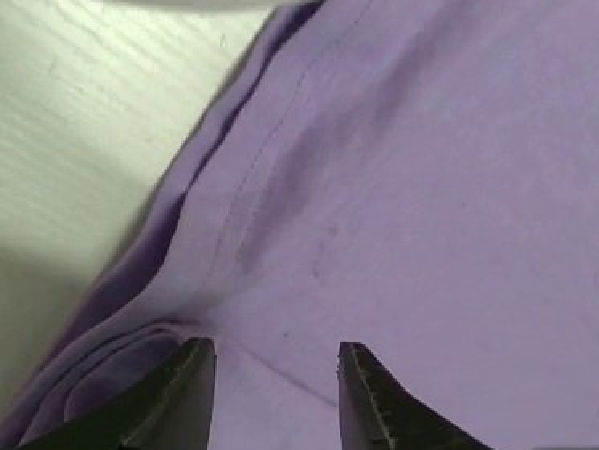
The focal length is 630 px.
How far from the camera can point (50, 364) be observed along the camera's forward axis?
0.537 ft

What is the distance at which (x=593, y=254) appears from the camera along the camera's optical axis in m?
0.298

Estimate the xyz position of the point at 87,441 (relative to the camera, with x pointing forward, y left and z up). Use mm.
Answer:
(84, 29, -30)

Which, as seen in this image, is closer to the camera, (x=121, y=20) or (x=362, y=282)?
(x=121, y=20)

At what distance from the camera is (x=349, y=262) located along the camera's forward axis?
21.3cm

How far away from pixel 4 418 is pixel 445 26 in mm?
172

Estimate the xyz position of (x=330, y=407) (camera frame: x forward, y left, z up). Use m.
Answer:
(0.233, -0.012, -0.069)

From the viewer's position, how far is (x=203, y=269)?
0.593 ft

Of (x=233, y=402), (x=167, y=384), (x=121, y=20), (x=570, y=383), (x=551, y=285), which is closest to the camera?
(x=167, y=384)

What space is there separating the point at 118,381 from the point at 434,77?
0.135 meters

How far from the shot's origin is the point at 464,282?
9.89 inches

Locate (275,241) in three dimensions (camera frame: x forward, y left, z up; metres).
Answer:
(0.193, 0.007, -0.005)

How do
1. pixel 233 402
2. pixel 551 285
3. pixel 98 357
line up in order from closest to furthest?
pixel 98 357
pixel 233 402
pixel 551 285

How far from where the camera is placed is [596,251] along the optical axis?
29.9cm

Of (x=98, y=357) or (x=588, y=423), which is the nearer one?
(x=98, y=357)

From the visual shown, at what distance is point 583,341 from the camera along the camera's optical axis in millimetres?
323

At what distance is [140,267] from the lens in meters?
0.172

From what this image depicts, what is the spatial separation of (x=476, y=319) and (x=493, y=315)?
0.011m

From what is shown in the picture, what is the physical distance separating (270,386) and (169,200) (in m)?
0.079

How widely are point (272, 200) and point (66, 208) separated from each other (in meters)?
0.059

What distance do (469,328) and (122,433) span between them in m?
0.203

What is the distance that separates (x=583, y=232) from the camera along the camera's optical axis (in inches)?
11.29

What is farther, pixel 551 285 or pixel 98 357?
pixel 551 285
